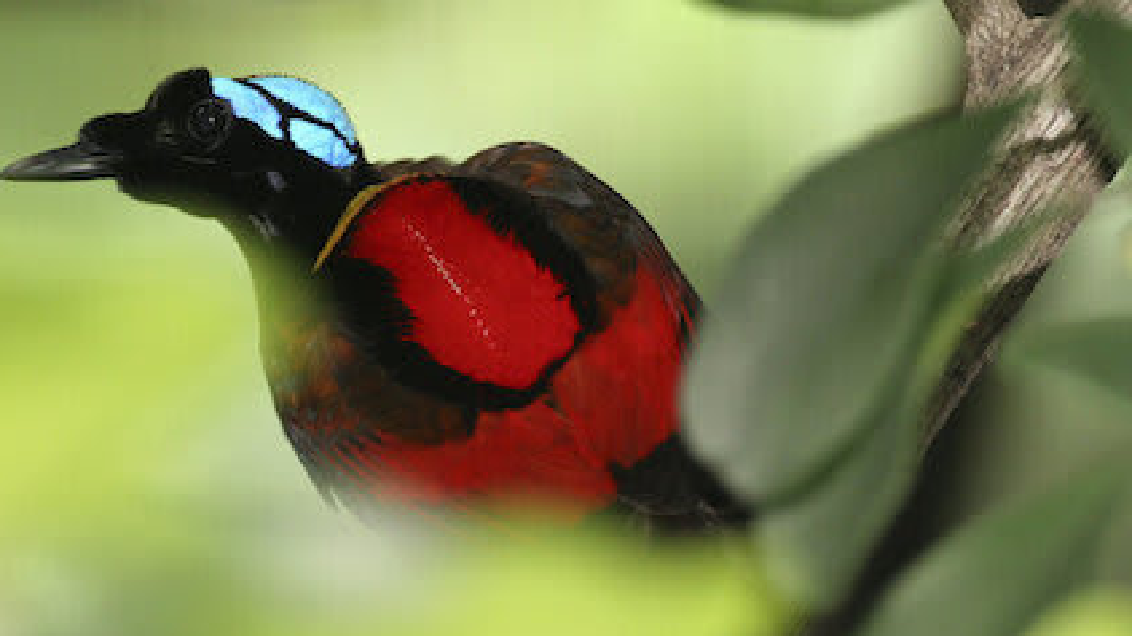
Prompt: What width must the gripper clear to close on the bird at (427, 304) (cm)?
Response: ~6.1 cm

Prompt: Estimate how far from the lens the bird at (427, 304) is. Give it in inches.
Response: ~16.5 in

